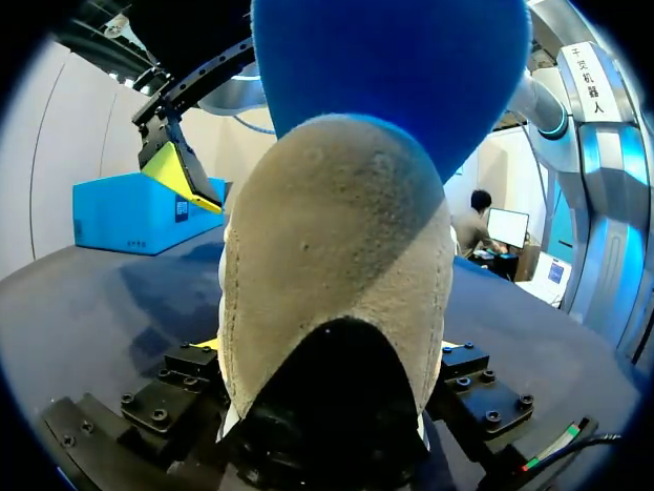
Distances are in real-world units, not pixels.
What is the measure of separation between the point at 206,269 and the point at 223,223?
1.348 feet

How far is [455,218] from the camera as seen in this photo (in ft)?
5.92

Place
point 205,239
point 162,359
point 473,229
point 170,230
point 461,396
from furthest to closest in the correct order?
point 473,229 > point 205,239 > point 170,230 > point 162,359 > point 461,396

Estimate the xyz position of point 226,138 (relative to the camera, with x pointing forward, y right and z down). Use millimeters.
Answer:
(2306, -1240, -1322)

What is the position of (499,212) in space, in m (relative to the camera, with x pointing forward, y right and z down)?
(1.954, 1.959, -0.381)

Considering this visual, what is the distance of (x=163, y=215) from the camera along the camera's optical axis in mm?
308

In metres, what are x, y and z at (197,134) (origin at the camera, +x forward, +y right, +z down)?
(2.048, -1.515, -1.313)

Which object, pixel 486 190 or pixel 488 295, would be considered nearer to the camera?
pixel 488 295

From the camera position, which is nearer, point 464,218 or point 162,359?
point 162,359

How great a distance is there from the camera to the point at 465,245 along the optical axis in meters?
1.70

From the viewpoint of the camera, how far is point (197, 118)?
198.0cm

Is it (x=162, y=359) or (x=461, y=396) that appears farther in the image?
(x=162, y=359)

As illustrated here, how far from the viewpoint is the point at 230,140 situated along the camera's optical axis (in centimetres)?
230.3

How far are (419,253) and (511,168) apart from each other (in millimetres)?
3395

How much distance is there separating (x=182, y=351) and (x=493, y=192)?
3015 millimetres

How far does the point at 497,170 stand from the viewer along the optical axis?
207.5 centimetres

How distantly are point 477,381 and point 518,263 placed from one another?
8.682 ft

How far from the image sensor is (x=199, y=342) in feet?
0.43

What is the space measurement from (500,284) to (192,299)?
45.6 centimetres

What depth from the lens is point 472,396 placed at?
0.139 ft

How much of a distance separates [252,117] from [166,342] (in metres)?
2.74

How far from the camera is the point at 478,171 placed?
2.01 metres

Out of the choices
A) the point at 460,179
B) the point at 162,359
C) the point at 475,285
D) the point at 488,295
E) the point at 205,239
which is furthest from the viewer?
the point at 460,179
